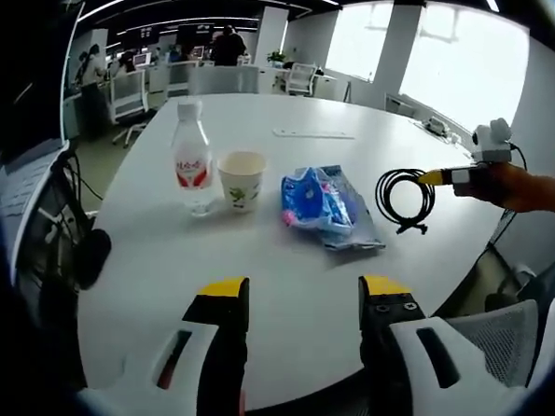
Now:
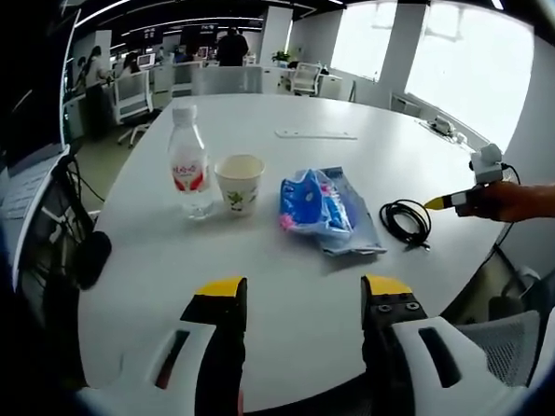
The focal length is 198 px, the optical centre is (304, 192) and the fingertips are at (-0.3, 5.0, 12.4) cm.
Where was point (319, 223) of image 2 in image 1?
[321, 218]
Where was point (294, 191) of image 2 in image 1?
[294, 189]
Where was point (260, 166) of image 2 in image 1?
[263, 163]
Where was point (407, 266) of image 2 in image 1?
[406, 259]
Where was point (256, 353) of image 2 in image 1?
[260, 349]
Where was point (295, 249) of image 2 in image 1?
[297, 245]
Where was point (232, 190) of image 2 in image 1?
[235, 187]
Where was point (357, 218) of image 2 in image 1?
[357, 215]
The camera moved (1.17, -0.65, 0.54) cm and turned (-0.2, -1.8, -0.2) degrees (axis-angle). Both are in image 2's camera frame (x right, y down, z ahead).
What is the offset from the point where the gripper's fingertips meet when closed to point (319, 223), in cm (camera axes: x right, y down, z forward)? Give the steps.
Same point in image 1: (321, 218)
Lens distortion: small
Without the rotation = (321, 218) rotated by (0.2, 1.8, 0.2) degrees = (327, 217)
Parallax in x = 327 − 319 = 8 px, too small to triangulate
Depth ≈ 25.9 cm
Right of the camera = (x − centre x) × depth ÷ focal length = (319 − 304) × 25.9 ÷ 198 = 2.0 cm
Down from the camera = (y − centre y) × depth ÷ focal length = (223 − 192) × 25.9 ÷ 198 = 4.1 cm
Offset = (right, down, depth) − fingertips = (2.0, 4.1, 25.9) − (-0.3, 5.0, 12.4) = (2.3, -0.9, 13.5) cm
Between the fingers? no
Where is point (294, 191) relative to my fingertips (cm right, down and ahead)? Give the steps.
Same point in image 1: (294, 189)
Lens distortion: small
Without the rotation = (294, 189) rotated by (0.2, 1.8, 0.2) degrees = (300, 188)
Parallax in x = 300 − 294 = 6 px, too small to triangulate
Depth ≈ 34.8 cm
Right of the camera = (x − centre x) × depth ÷ focal length = (294 − 304) × 34.8 ÷ 198 = -1.8 cm
Down from the camera = (y − centre y) × depth ÷ focal length = (191 − 192) × 34.8 ÷ 198 = -0.2 cm
Offset = (right, down, depth) − fingertips = (-1.8, -0.2, 34.8) − (-0.3, 5.0, 12.4) = (-1.5, -5.2, 22.4) cm
Between the fingers? no
